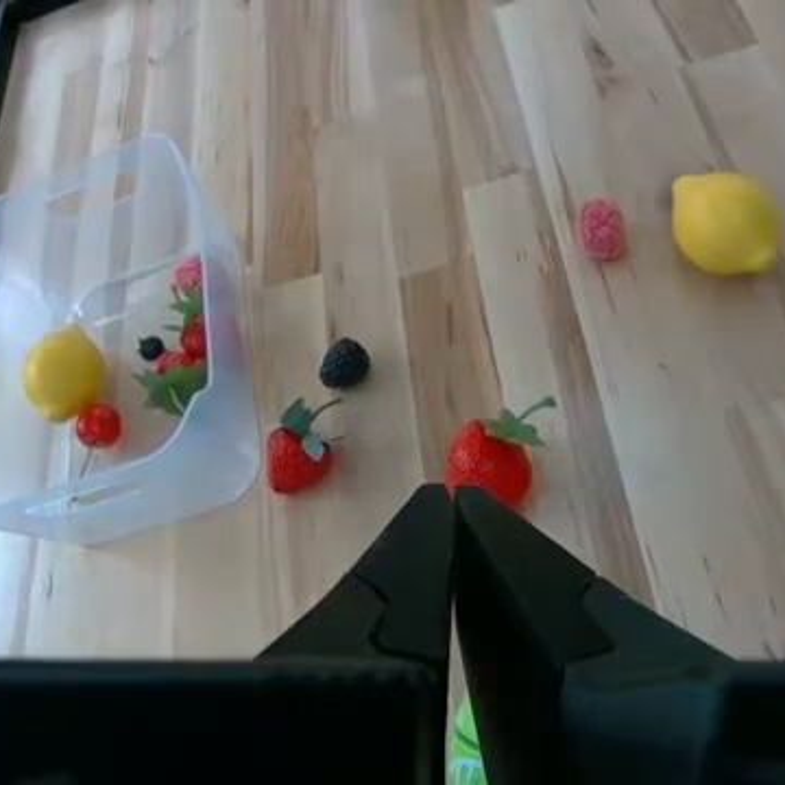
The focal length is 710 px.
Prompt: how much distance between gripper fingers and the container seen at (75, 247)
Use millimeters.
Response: Around 442 mm to the container.

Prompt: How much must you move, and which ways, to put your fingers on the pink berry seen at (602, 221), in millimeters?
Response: It needs 88 mm to the right, 20 mm up and 254 mm forward.

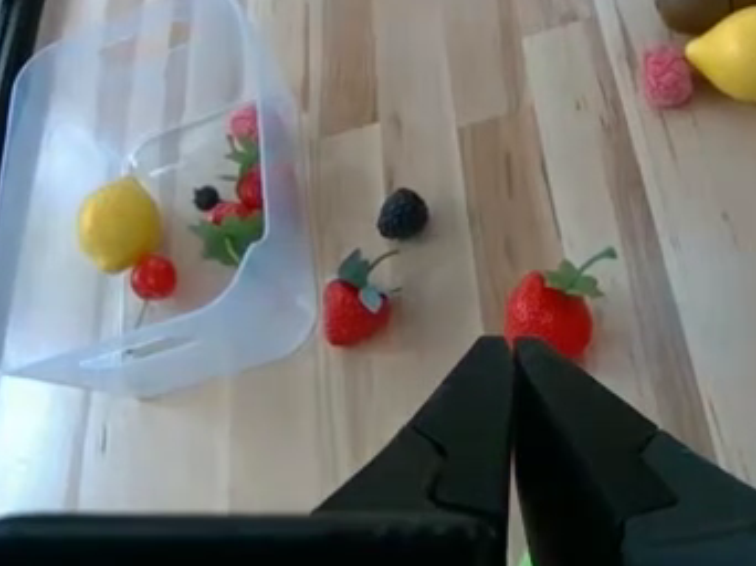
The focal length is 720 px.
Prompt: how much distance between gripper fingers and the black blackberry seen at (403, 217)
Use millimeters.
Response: Around 245 mm to the black blackberry seen at (403, 217).

